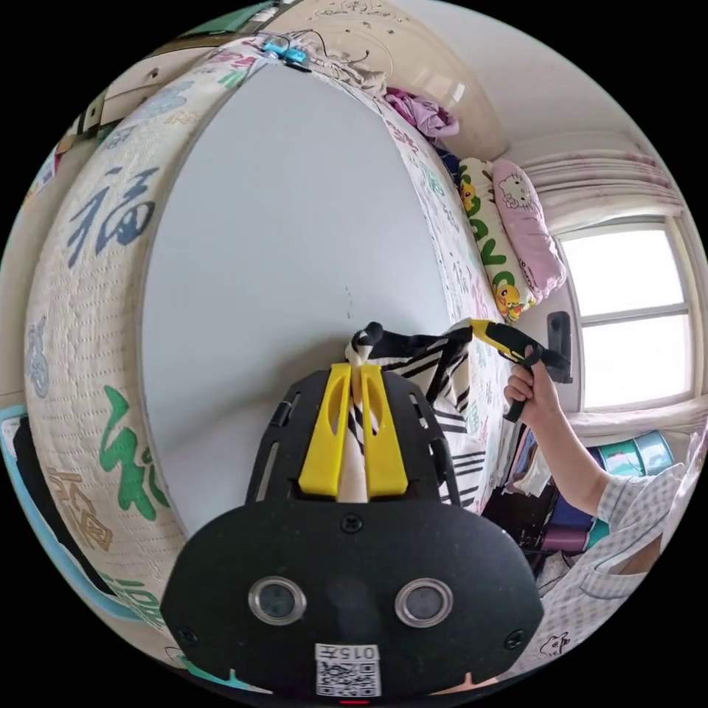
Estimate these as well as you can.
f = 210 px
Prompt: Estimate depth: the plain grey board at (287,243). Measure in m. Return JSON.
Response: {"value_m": 0.162}

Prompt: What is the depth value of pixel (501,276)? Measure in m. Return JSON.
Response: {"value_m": 0.811}

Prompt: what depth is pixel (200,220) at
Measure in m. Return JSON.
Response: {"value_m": 0.110}

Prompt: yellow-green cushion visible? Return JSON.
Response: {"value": true}

